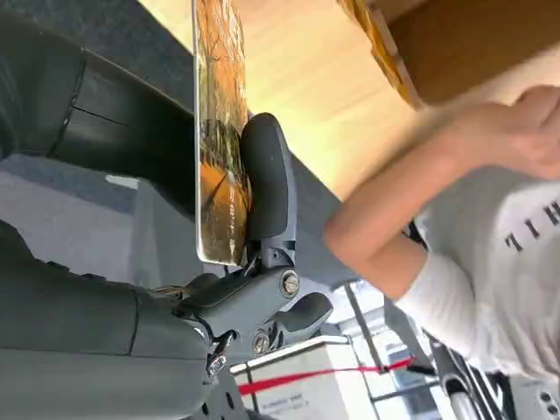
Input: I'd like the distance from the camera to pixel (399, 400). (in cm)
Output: Roughly 472.8 cm
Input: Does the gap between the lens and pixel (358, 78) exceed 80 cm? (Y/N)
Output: N
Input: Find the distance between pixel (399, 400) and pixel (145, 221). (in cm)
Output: Roughly 457.5 cm
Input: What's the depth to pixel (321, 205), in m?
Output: Roughly 2.246 m
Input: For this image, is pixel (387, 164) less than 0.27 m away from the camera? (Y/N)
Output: N
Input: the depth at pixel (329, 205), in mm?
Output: Roughly 2277 mm
